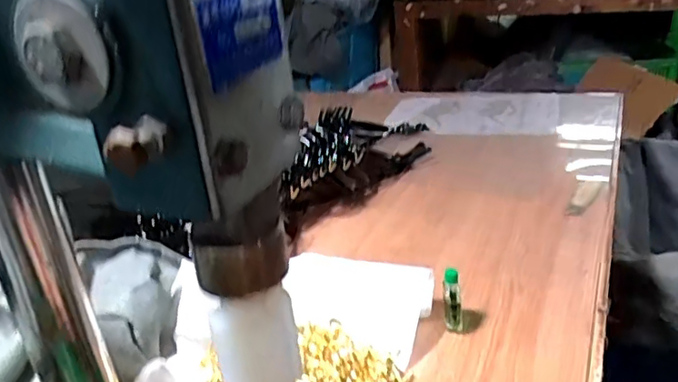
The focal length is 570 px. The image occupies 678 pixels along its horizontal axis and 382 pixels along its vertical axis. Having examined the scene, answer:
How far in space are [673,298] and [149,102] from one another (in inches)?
30.69

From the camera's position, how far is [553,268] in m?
0.54

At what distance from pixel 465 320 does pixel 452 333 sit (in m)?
0.02

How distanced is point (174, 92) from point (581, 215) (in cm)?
59.8

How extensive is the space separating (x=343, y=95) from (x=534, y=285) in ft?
2.68

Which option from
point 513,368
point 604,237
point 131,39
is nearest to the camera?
point 131,39

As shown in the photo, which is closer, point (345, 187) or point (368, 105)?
point (345, 187)

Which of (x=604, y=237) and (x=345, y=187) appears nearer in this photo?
(x=604, y=237)

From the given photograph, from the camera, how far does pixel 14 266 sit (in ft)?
0.74

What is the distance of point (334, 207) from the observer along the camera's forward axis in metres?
0.71

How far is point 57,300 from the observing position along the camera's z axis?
0.788 feet

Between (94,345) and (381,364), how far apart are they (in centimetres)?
24.4

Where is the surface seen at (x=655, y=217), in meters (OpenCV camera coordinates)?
(0.640, 0.054, 1.156)

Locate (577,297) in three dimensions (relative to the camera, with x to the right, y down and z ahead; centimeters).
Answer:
(20.9, 9.3, 50.1)

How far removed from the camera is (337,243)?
25.58 inches

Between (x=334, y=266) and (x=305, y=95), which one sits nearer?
(x=334, y=266)

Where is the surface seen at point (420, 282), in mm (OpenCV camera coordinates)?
(72, 80, 503)

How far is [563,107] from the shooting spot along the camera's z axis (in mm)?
1048

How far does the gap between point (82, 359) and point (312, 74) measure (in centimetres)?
241.0

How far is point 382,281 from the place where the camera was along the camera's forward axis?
50.8 cm

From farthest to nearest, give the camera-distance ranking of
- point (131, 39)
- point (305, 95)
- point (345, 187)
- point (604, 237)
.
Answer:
point (305, 95) > point (345, 187) > point (604, 237) > point (131, 39)

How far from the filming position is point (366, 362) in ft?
1.46

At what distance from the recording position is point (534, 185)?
32.82 inches
